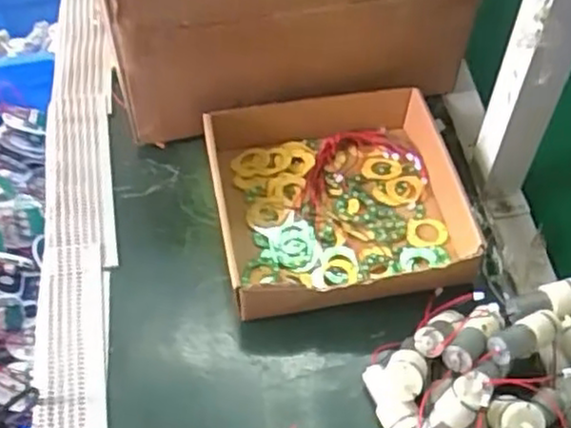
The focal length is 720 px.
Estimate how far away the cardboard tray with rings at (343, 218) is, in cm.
66.7
